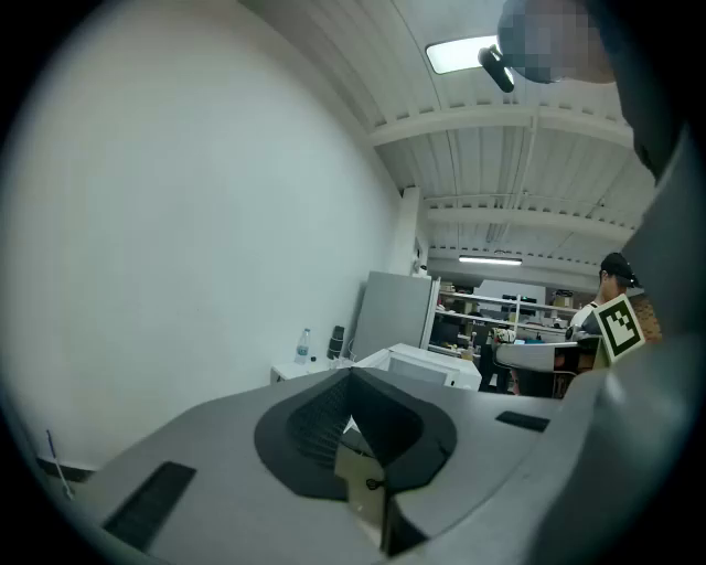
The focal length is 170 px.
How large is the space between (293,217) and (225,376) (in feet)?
2.865

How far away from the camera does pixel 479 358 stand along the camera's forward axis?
1.861m

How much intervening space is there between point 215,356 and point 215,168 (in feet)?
2.623

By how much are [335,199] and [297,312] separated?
803mm

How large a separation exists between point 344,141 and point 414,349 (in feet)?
5.111

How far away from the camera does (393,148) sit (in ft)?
5.203

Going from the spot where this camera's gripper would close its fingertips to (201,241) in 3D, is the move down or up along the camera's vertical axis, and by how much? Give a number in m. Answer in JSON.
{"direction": "up", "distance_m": 0.213}

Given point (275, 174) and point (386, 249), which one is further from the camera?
point (386, 249)

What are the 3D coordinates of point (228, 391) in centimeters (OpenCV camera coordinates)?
(-60.6, 53.1, 62.0)

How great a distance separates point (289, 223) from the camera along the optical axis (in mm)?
836

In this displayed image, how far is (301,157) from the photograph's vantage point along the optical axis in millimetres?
816

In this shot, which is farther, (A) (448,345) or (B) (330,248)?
(A) (448,345)

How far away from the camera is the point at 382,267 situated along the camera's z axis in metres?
1.802

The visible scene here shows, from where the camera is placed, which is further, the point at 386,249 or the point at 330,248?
the point at 386,249

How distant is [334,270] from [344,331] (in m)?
0.524

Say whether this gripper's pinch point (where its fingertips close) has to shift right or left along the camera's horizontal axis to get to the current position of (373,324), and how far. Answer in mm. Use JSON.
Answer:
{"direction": "right", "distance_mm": 143}

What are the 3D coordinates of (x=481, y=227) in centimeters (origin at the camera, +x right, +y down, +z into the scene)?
(228.7, -97.6, 250.1)

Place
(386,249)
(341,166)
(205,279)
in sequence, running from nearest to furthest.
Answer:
(205,279), (341,166), (386,249)

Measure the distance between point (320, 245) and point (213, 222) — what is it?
0.614 metres

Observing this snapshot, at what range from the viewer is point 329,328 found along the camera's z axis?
1.192 metres

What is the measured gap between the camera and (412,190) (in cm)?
208.4

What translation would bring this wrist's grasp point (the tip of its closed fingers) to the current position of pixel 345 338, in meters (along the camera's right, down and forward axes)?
(-0.073, 0.419, 1.263)

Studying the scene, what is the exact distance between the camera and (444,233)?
10.210 feet

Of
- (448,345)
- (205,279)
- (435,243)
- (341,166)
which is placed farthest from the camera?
(435,243)

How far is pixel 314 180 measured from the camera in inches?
36.40

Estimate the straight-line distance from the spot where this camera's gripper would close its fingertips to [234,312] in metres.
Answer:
0.765

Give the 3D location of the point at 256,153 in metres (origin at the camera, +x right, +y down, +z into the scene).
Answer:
(-0.457, -0.606, 0.611)
